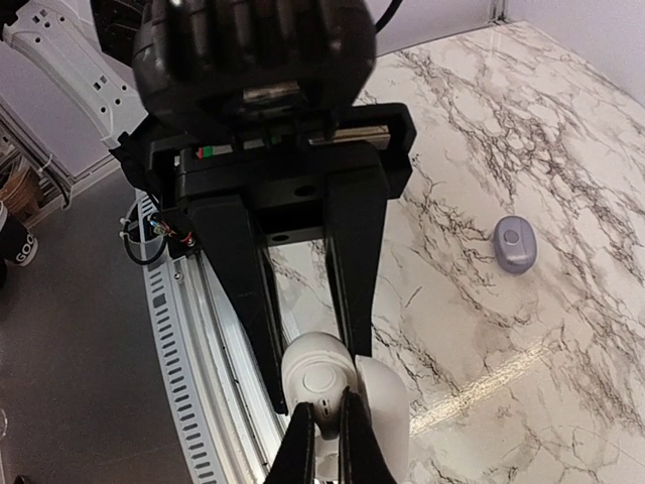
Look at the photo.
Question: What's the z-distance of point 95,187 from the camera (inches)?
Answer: Roughly 21.5 inches from the viewpoint.

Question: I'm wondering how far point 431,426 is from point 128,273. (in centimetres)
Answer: The distance is about 41.3 centimetres.

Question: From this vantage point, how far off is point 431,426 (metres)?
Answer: That's 0.275 metres.

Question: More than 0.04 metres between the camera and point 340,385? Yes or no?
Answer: yes

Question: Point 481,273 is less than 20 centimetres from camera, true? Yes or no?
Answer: no

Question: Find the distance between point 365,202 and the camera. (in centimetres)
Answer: Close to 11.1 centimetres.

